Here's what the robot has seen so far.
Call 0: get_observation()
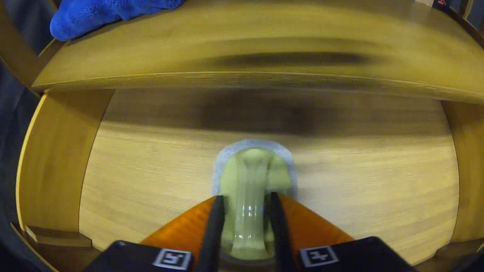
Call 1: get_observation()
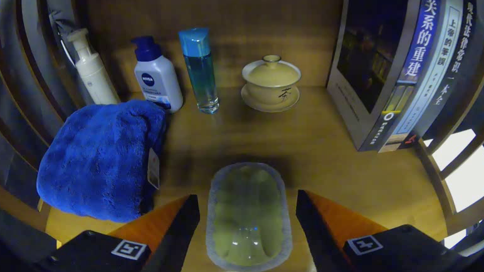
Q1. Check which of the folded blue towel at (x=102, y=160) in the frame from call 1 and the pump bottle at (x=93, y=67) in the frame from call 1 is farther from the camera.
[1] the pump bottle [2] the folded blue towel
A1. [1] the pump bottle

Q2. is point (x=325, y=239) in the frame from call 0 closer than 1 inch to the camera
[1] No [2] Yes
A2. [1] No

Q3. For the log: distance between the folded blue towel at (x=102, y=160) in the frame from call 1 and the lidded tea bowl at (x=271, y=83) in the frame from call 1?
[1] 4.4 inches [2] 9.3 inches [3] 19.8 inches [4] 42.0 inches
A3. [2] 9.3 inches

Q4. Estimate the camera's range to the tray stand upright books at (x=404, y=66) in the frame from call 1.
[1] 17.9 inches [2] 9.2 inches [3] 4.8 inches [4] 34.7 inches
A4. [3] 4.8 inches

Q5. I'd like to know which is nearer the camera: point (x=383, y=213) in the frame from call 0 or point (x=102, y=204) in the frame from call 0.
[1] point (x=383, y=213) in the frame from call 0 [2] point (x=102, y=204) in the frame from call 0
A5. [1] point (x=383, y=213) in the frame from call 0

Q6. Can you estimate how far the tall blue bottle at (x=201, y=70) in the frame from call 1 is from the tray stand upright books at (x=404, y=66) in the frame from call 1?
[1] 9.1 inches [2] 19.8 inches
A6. [1] 9.1 inches

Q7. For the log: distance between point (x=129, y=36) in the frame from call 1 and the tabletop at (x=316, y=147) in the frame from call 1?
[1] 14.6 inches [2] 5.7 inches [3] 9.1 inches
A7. [1] 14.6 inches

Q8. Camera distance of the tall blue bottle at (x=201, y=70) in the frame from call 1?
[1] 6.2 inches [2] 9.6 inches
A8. [2] 9.6 inches

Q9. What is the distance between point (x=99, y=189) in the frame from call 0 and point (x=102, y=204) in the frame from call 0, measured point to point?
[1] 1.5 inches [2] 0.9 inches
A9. [2] 0.9 inches

